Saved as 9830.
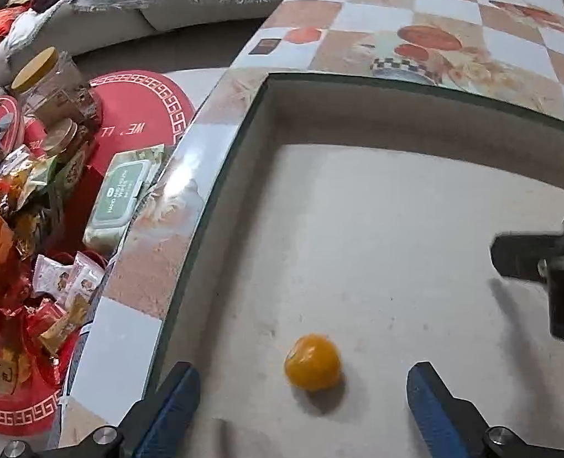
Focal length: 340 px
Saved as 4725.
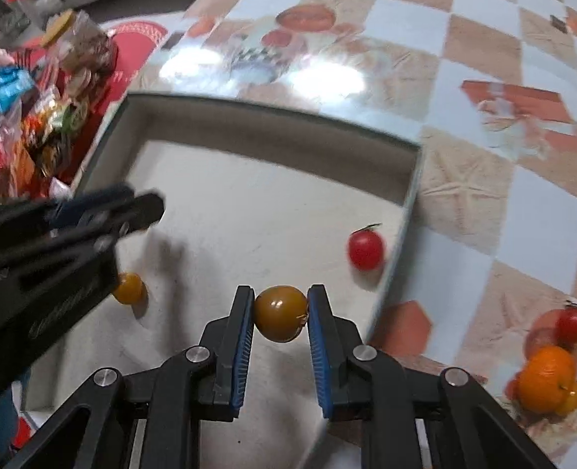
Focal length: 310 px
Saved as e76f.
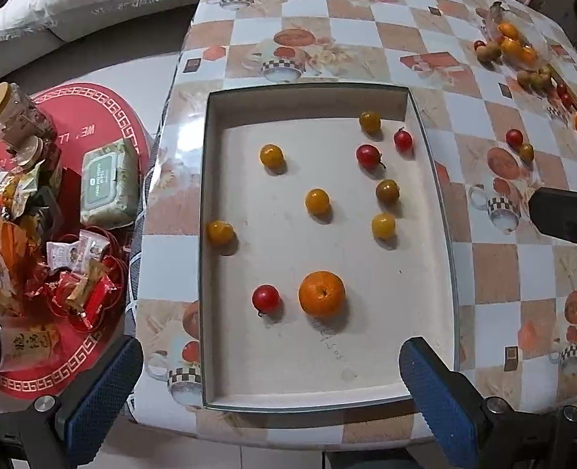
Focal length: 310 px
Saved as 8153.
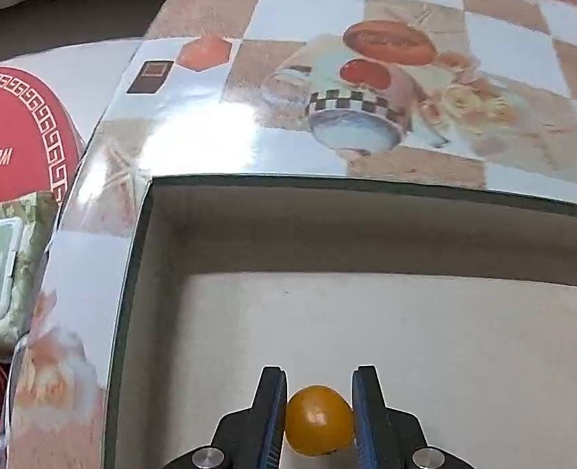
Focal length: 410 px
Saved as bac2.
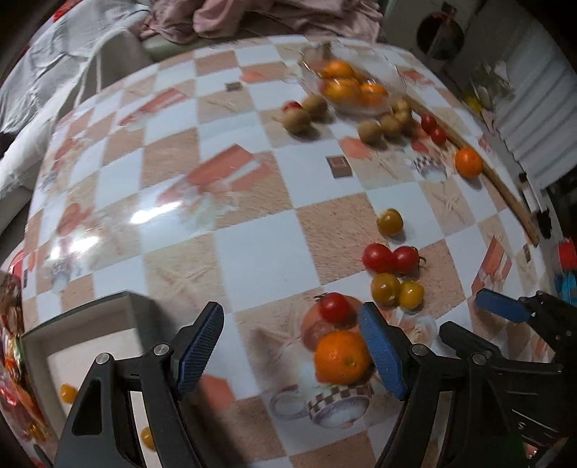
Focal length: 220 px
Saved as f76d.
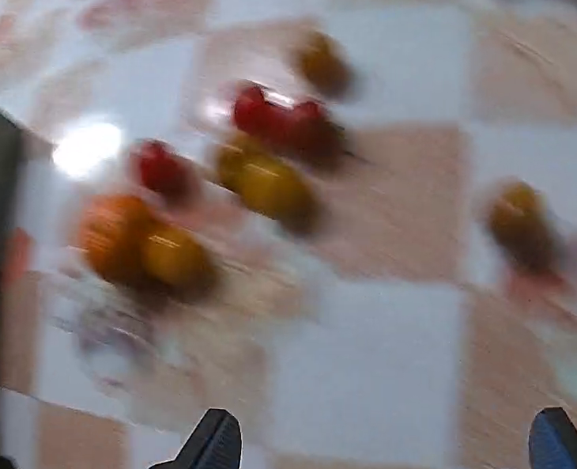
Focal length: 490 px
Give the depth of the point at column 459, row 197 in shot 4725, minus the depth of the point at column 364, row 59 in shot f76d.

-4 cm.

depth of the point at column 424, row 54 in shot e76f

34 cm.

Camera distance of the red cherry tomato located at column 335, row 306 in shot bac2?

14 cm.

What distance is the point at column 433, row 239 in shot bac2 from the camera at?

18 cm.

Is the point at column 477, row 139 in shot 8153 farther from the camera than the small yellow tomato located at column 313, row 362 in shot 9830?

Yes.

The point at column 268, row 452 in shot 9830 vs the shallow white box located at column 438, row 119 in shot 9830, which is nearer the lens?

The point at column 268, row 452 in shot 9830.

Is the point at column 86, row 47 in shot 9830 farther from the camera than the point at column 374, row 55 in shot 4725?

Yes.

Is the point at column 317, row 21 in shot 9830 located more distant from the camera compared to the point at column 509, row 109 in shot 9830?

Yes.

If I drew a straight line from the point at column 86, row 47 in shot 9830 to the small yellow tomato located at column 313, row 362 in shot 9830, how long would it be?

182 cm.

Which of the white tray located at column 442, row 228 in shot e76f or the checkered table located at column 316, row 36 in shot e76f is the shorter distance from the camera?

The white tray.

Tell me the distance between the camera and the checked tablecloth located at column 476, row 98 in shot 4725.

16 cm.

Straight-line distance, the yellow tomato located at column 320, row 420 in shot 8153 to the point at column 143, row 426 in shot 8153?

7 cm.

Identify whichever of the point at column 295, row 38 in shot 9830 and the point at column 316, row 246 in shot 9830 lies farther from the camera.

The point at column 295, row 38 in shot 9830.

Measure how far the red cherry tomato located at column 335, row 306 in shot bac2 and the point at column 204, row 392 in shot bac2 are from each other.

11 cm.

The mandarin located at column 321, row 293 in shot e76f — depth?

23 cm.

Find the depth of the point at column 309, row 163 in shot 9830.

18 cm.

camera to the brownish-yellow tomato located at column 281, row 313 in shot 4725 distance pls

11 cm.

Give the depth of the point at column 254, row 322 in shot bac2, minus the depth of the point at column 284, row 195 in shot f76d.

-3 cm.

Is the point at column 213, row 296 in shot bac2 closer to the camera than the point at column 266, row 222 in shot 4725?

Yes.

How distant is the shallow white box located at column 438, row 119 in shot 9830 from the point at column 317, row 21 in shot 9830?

17 cm.

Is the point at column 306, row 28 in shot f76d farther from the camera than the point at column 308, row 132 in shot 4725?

Yes.

